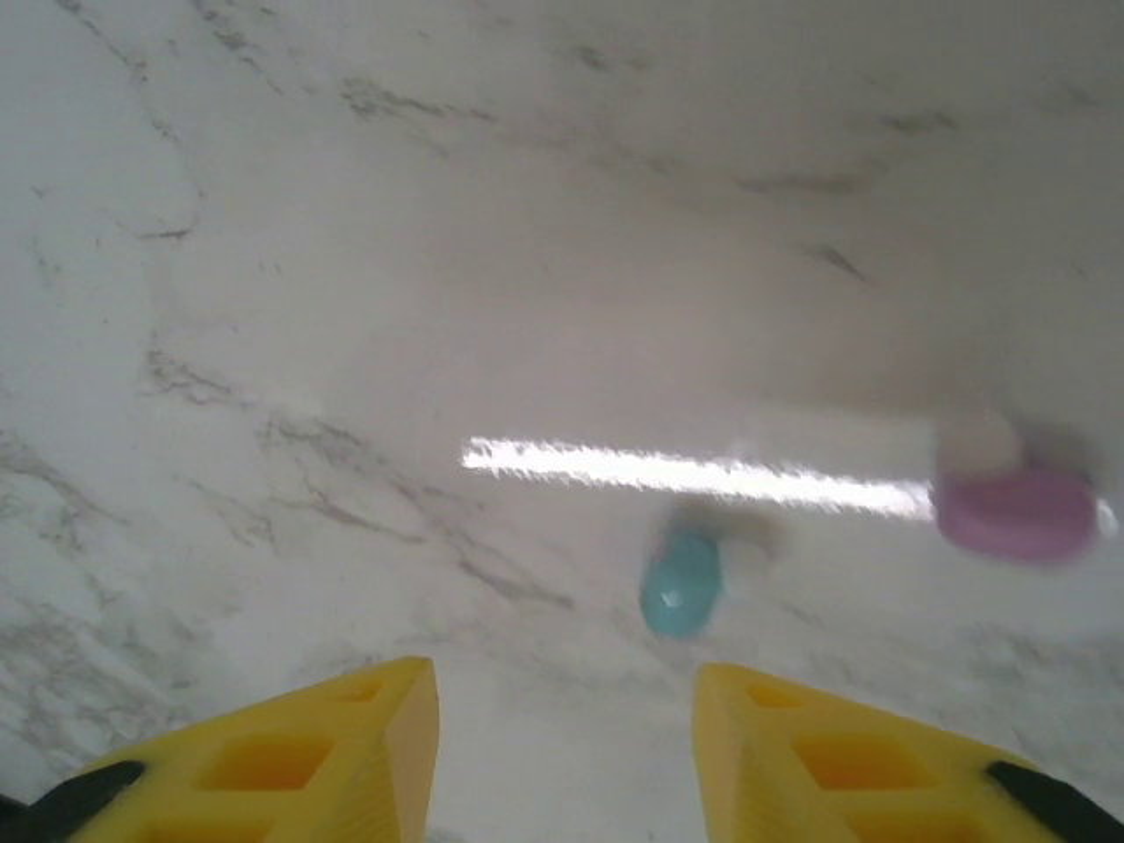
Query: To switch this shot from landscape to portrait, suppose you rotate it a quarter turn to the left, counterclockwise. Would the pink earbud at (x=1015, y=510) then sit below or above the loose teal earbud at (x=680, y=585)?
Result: Above.
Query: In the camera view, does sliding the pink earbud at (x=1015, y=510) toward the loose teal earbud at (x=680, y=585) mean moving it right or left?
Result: Left.
